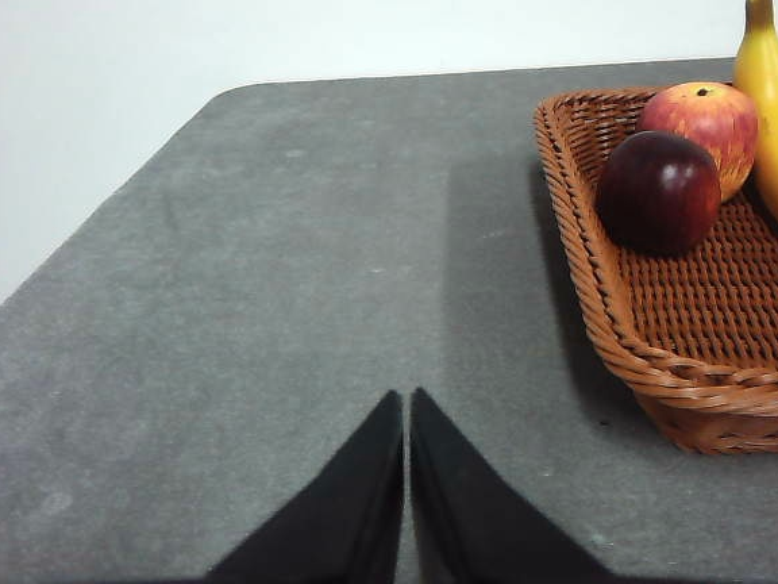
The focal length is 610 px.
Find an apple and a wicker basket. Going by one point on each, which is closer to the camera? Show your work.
Apple: at (711, 114), depth: about 35.1 cm
Wicker basket: at (713, 333), depth: about 28.9 cm
Compare the depths: 28.9 < 35.1
Closer to the camera: wicker basket
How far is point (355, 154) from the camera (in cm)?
52.7
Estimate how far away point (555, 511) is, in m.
0.23
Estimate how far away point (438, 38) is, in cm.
68.1
